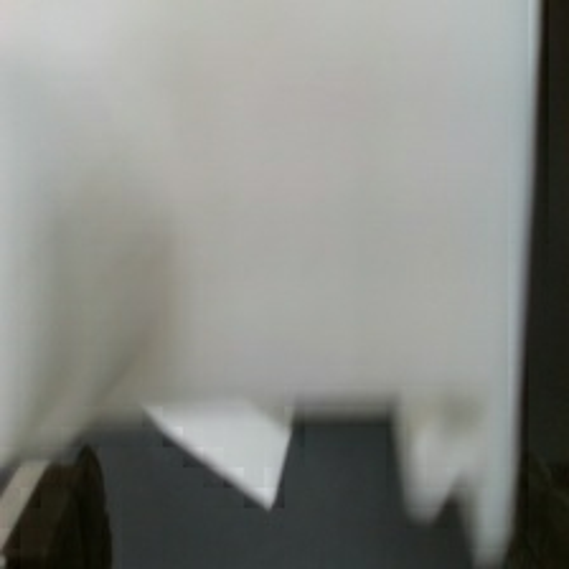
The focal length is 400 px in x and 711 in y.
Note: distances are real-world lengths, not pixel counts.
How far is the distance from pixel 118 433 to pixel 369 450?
0.433 ft

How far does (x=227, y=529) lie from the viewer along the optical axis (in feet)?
0.708

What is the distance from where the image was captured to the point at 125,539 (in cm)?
22.2

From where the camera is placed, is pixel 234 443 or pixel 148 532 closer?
pixel 234 443

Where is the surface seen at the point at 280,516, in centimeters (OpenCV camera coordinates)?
(-0.4, 7.0, 21.2)

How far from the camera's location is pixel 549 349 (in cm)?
19.0

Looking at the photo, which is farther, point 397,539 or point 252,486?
point 397,539

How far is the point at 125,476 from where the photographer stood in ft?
0.712

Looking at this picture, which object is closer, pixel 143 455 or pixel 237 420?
pixel 237 420

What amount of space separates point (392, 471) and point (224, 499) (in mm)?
88

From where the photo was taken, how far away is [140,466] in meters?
0.216

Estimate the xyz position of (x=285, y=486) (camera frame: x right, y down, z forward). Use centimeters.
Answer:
(-0.1, 6.1, 21.0)

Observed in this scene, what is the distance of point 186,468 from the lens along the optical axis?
21.3cm

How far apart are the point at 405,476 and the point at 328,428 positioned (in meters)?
0.041

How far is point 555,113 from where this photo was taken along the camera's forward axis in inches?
7.00

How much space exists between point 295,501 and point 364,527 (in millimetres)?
36

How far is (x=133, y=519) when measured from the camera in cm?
22.0

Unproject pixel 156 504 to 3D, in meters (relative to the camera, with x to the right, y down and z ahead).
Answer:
(-0.071, 0.068, 0.218)

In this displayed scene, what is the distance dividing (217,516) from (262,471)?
5.4 centimetres

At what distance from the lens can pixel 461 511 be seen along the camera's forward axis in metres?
0.203

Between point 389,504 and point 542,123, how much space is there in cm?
12.3
